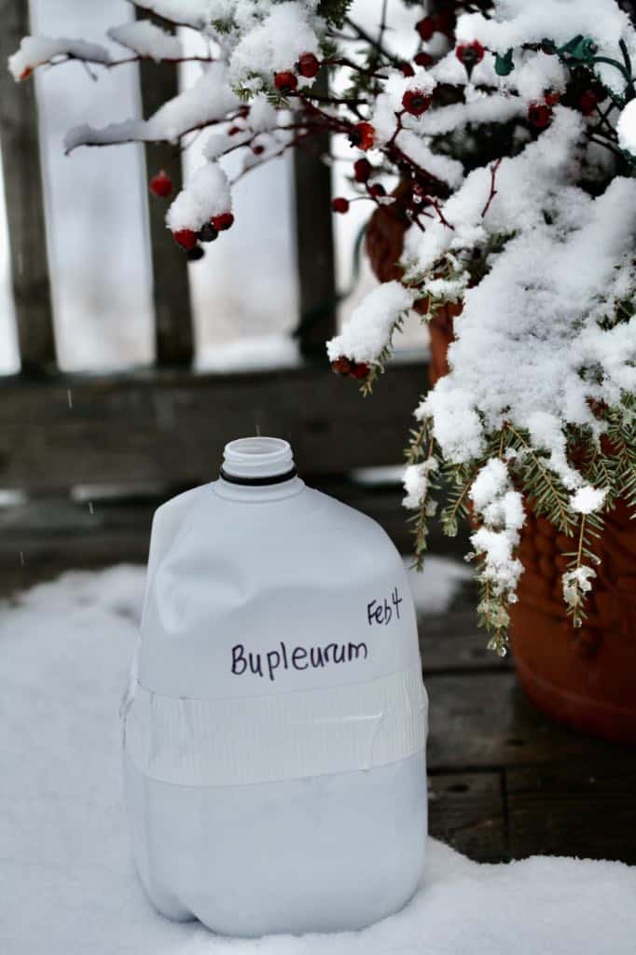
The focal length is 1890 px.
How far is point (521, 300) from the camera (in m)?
1.056
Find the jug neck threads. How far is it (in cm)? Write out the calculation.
Position in the image: (257, 462)
Edge pixels: (223, 463), (293, 461)
Size in the image = sqrt((293 - 223)**2 + (463 - 461)**2) = 70 px
Actual size ~ 3.8 cm
Distance from the camera = focal length * actual size / size in the image = 1890 * 3.8 / 70 = 102.6 cm
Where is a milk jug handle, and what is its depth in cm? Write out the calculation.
Position in the image: (166, 533)
Edge pixels: (142, 625), (193, 488)
Size in the image = sqrt((193 - 142)**2 + (625 - 488)**2) = 146 px
Actual size ~ 8.0 cm
Distance from the camera = focal length * actual size / size in the image = 1890 * 8.0 / 146 = 103.6 cm
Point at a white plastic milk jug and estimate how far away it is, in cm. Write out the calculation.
Position in the image: (276, 709)
Edge pixels: (261, 437), (287, 930)
Size in the image = sqrt((287 - 261)**2 + (930 - 437)**2) = 494 px
Actual size ~ 26.1 cm
Distance from the camera = focal length * actual size / size in the image = 1890 * 26.1 / 494 = 99.9 cm
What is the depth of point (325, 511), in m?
1.015
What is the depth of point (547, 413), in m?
1.021
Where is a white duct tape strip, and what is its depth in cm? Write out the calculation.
Position in the image: (276, 732)
Edge pixels: (124, 744), (425, 718)
Size in the image = sqrt((425 - 124)**2 + (744 - 718)**2) = 302 px
Actual size ~ 15.9 cm
Distance from the camera = focal length * actual size / size in the image = 1890 * 15.9 / 302 = 99.5 cm
